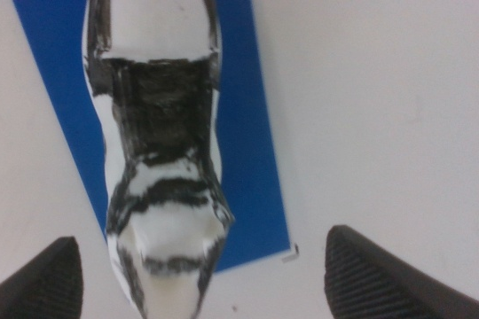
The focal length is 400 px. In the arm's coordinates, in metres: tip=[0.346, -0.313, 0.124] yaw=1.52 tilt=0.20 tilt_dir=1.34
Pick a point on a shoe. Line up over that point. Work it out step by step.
Shoe: pixel (161, 168)
Spot straight below the gripper: (196, 218)
Error right in the picture ≈ -0.010 m
Error up in the picture ≈ 0.015 m
Picture right, in the arm's axes = (cos(yaw), sin(yaw)) = (cos(1.52), sin(1.52)) = (0.051, 0.999)
Picture up, in the arm's axes = (-sin(yaw), cos(yaw)) = (-0.999, 0.051)
Move = error right × picture right + error up × picture up = -0.010 × (0.051, 0.999) + 0.015 × (-0.999, 0.051) = (-0.015, -0.009) m
Target = tip + move = (0.346, -0.313) + (-0.015, -0.009) = (0.331, -0.322) m
Distance to move = √((-0.015)² + (-0.009)²) = 0.017 m
Lined up already (within 0.02 m)? 0.017 < 0.02, so yes
